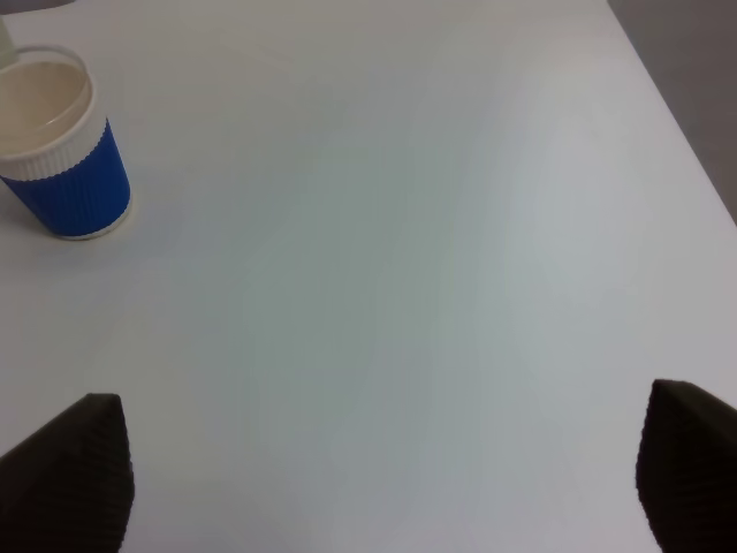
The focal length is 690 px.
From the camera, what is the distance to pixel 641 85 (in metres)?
0.52

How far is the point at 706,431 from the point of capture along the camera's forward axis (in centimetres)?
10.2

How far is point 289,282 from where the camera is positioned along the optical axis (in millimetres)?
423

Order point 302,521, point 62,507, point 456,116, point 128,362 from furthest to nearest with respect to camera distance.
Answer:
point 456,116 > point 128,362 > point 302,521 > point 62,507

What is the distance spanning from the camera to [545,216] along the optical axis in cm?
44.6

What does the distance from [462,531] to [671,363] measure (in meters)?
0.15

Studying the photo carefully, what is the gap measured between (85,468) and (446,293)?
1.070 feet

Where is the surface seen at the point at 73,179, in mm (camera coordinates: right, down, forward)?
(-166, -58, 398)

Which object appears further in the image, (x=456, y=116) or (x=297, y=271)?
(x=456, y=116)

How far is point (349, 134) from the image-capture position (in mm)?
500

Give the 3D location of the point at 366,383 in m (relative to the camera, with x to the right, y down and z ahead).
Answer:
(0.001, 0.056, 0.380)

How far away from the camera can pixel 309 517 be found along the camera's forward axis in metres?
0.34

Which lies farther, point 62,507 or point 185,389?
point 185,389

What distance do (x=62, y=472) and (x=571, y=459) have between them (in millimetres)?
301

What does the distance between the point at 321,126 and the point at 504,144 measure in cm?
13.2

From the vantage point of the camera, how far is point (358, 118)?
51.0 centimetres

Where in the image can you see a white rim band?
(61, 143)

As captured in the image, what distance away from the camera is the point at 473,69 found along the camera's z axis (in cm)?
53.6
